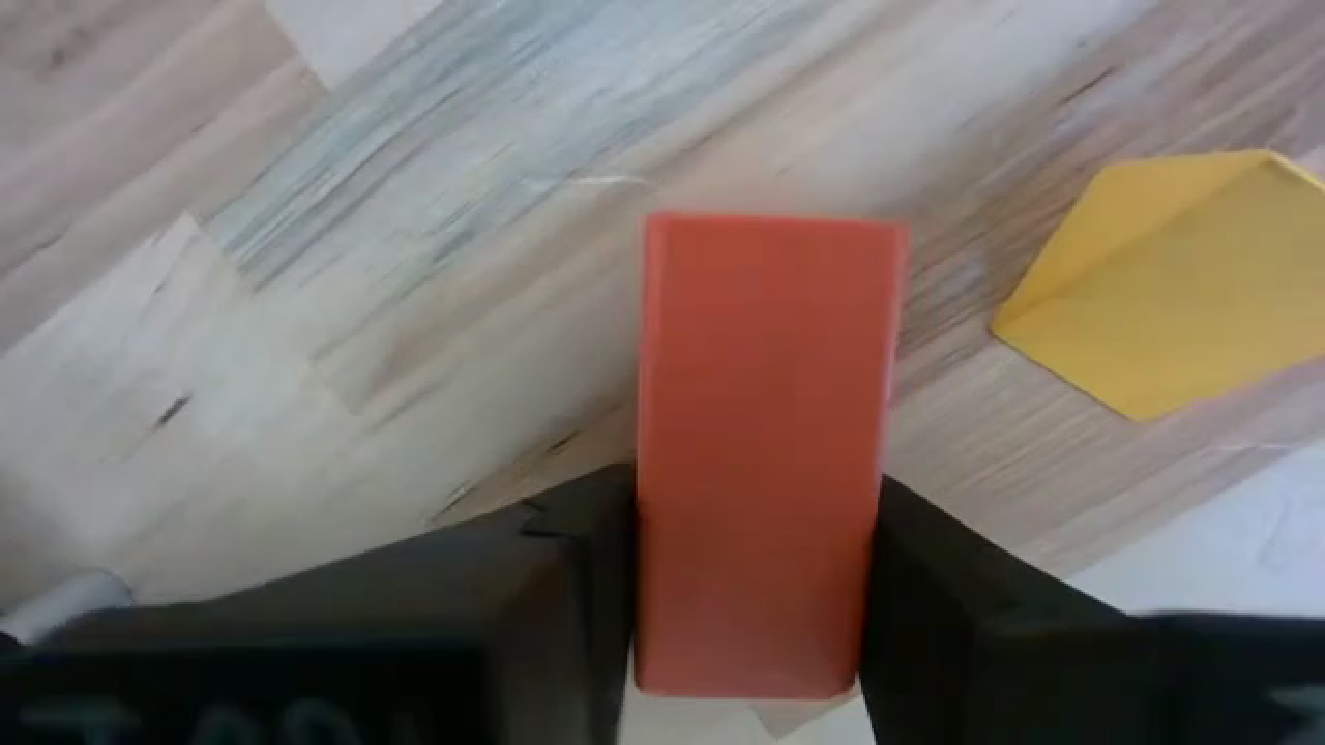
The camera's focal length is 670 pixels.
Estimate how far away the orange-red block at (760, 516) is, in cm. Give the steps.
Actual size ~ 6.4 cm
Opposite edges: (752, 699), (775, 215)
Size in pixels = sqrt((775 - 752)**2 + (699 - 215)**2) = 485 px
Distance = focal length * actual size / size in pixels = 670 * 6.4 / 485 = 8.8 cm
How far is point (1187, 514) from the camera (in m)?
0.124
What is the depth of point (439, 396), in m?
0.115
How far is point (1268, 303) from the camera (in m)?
0.097
